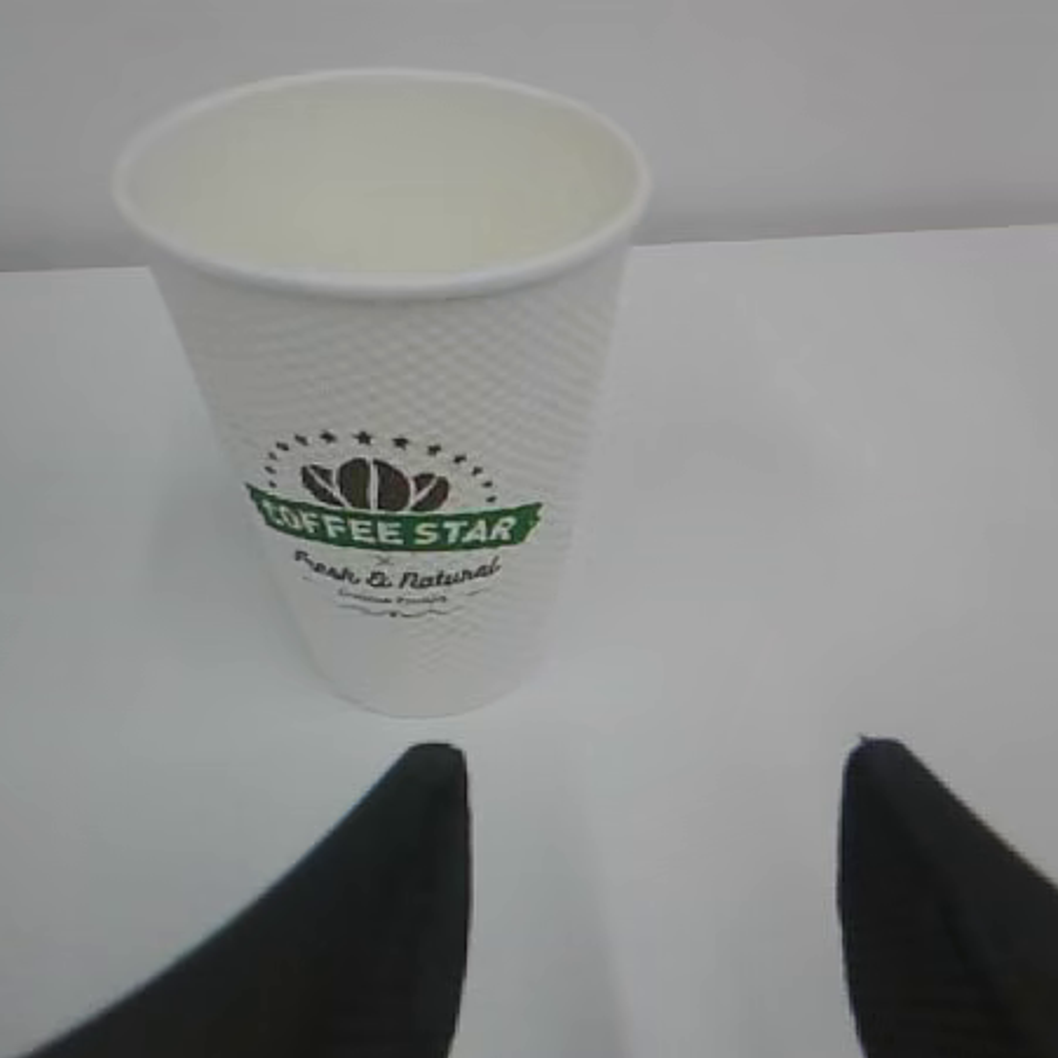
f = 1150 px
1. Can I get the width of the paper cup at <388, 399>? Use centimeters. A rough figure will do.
8
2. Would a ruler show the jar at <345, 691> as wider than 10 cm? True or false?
Not in the image
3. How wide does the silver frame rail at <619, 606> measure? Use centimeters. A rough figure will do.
Not visible
